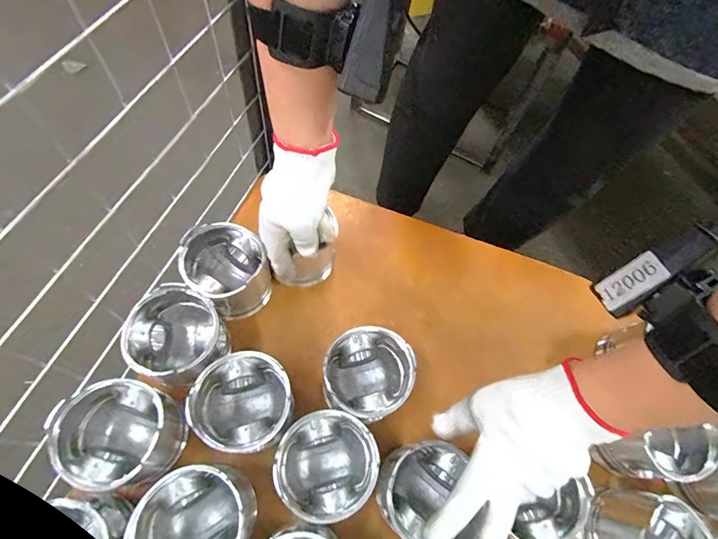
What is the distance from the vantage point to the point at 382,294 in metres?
0.50

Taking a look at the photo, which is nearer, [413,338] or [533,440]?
[533,440]

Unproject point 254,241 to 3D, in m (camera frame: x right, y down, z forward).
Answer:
(-0.118, -0.032, 0.438)

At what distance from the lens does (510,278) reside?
52.7cm

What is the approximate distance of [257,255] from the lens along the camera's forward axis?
0.45 metres

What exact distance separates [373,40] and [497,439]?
1.005 feet

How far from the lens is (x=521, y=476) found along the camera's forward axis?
0.29 m

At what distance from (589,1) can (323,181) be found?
0.29 m

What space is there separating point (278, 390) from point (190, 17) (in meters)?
0.35

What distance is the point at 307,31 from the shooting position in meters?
0.26

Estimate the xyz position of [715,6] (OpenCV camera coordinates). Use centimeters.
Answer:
(29.4, -21.7, 32.0)

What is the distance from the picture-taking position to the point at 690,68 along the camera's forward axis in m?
0.35

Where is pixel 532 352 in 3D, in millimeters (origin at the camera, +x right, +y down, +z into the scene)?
(213, 101, 475)

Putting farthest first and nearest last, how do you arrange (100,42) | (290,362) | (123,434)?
(290,362), (123,434), (100,42)

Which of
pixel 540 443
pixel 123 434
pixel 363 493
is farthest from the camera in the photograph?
pixel 123 434

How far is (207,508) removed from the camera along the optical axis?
365 millimetres

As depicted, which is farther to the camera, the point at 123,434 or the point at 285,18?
the point at 123,434

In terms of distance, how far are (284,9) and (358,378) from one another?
0.35 m

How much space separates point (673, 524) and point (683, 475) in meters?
0.04

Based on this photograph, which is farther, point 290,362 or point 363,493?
point 290,362

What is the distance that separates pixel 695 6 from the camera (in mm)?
326

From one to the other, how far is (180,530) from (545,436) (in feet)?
1.07

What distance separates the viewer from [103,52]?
0.829 ft
